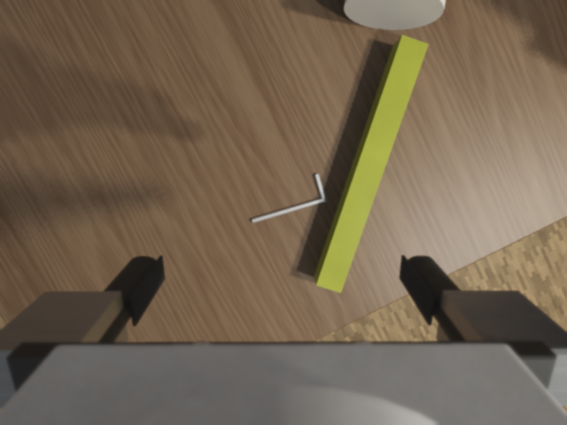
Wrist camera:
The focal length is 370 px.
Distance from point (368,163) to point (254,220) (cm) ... 9.4 centimeters
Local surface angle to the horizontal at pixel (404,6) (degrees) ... 90°
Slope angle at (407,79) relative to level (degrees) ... 0°
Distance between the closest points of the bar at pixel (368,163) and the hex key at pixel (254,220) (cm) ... 1.0 centimeters
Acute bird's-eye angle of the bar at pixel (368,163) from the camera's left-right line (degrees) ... 72°
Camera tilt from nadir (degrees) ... 7°
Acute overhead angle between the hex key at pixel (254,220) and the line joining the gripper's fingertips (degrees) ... 16°
